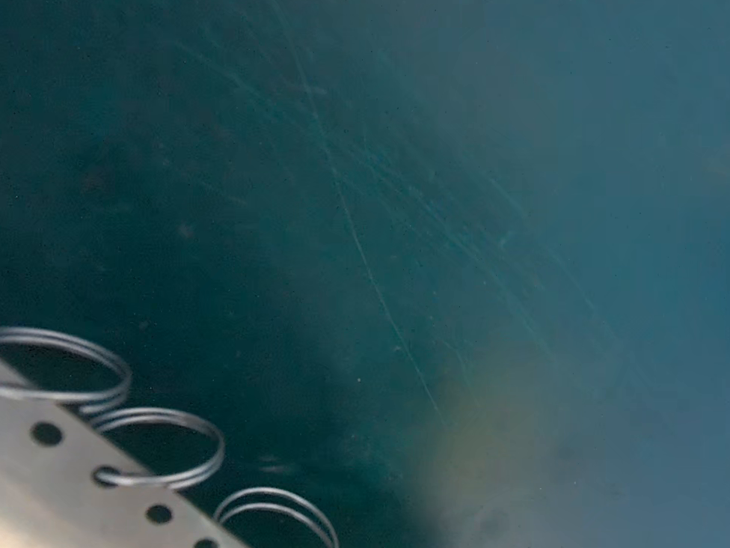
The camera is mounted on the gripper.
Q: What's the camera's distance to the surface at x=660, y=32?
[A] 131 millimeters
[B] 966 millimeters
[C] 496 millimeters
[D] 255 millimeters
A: [A]
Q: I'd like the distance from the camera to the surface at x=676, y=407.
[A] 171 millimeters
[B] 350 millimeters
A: [A]
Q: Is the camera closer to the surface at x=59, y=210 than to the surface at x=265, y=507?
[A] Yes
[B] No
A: [A]
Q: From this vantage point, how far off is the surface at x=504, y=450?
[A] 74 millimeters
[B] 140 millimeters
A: [B]
